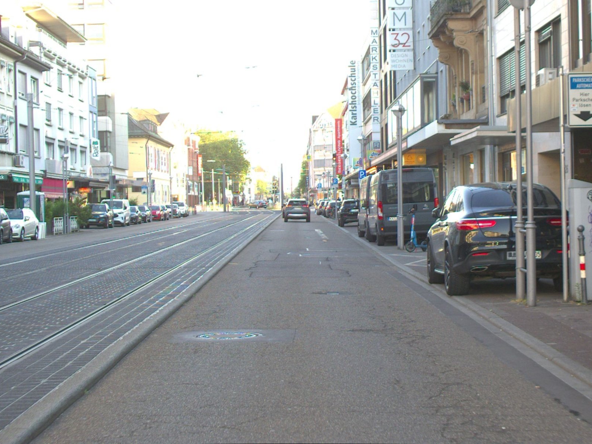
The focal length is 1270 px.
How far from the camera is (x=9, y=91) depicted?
70626 mm

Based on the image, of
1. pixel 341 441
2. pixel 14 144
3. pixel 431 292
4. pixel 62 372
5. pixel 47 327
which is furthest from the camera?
pixel 14 144

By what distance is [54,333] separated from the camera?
46.7ft

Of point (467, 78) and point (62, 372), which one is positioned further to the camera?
point (467, 78)

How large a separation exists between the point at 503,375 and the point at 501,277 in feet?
28.3

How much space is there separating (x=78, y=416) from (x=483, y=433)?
9.33 ft

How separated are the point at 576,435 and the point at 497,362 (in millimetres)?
3698

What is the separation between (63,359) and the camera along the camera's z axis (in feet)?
38.4

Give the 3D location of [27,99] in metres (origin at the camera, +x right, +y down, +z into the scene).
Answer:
(-15.81, -7.17, 74.68)

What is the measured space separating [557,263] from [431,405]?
312 inches

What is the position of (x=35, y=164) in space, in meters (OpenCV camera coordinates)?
(-15.28, -3.35, 74.29)

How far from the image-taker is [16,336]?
1401 centimetres

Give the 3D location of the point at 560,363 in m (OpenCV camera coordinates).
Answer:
(2.47, 1.32, 11.84)

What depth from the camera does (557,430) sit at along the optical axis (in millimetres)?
8483

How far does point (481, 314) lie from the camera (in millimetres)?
16948

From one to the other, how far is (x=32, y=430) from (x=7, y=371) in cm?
335

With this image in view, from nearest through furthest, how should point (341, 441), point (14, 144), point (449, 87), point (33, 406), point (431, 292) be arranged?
point (341, 441) → point (33, 406) → point (431, 292) → point (449, 87) → point (14, 144)

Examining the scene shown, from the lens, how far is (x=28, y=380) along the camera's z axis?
10.4 m

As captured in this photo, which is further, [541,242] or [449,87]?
[449,87]

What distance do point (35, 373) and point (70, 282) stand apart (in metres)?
12.4

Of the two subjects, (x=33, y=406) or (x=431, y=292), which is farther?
(x=431, y=292)

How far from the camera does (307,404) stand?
31.1 ft

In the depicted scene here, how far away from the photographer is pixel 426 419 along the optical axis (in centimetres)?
887
